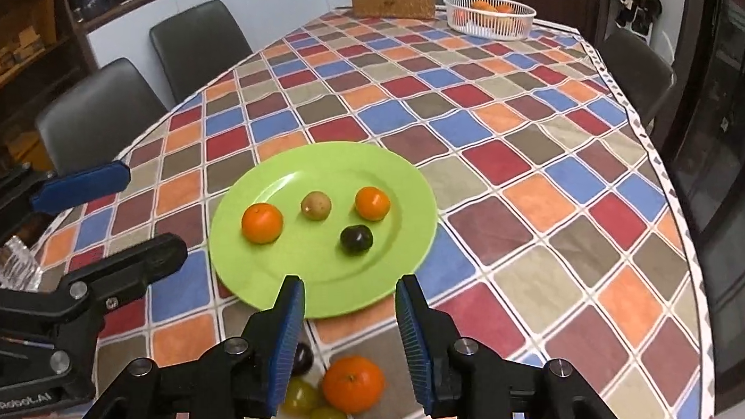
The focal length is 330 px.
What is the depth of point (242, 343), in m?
0.077
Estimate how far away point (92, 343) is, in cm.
7.1
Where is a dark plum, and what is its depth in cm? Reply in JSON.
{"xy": [357, 239], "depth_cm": 27.7}
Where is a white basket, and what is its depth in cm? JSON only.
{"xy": [489, 15], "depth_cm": 64.1}
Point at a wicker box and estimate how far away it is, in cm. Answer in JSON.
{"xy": [393, 0], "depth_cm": 85.7}
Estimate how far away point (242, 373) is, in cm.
7.1
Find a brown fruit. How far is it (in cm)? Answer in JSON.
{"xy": [316, 205], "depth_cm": 30.9}
